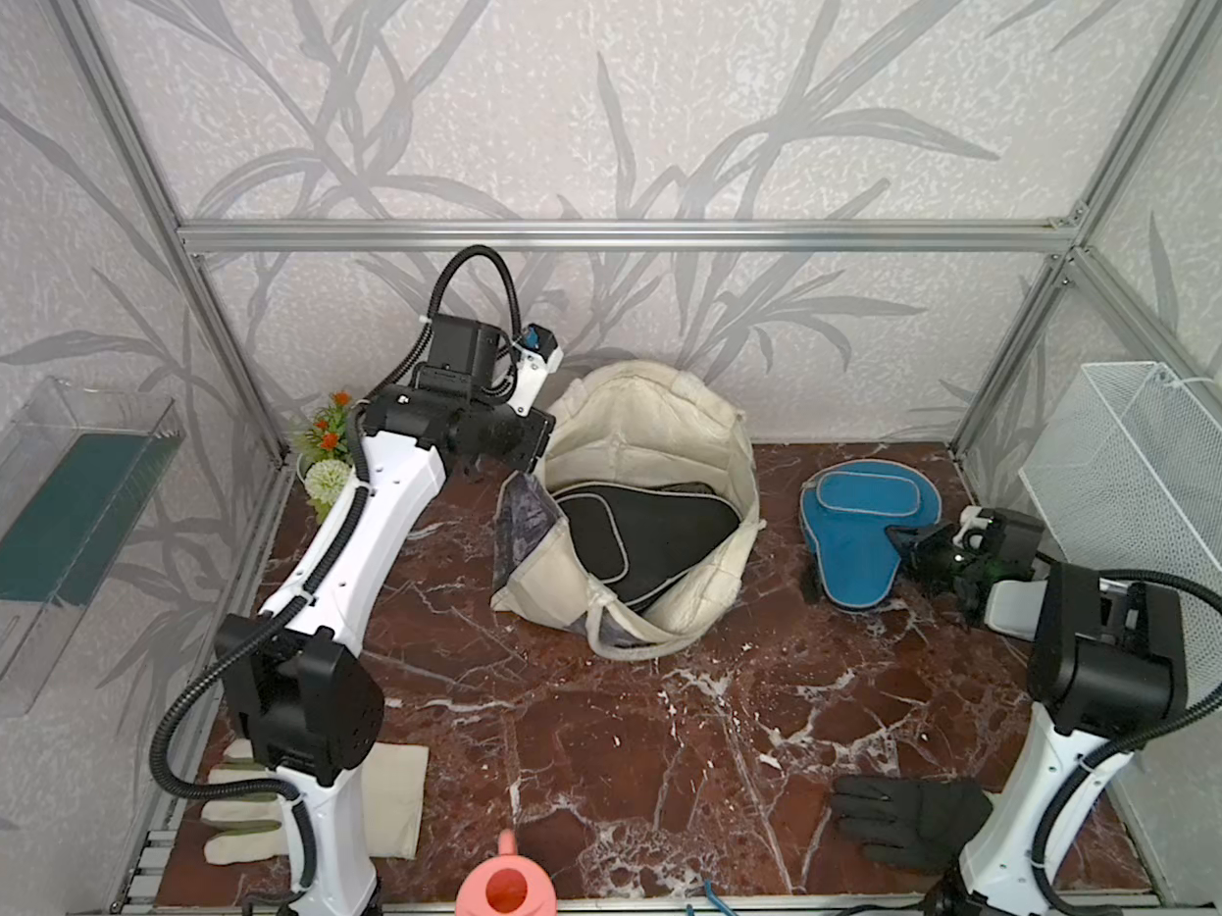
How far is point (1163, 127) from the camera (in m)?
0.84
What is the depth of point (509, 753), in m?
0.90
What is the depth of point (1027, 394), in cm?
111.1
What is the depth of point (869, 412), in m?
1.24
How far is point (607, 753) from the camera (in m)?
0.90
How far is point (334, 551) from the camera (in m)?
0.52
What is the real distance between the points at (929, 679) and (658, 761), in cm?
38.3
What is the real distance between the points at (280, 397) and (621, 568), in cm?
67.0
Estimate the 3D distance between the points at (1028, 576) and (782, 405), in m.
0.49
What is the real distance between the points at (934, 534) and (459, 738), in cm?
67.0
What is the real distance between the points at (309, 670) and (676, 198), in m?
0.76
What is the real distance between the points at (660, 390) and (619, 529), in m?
0.19
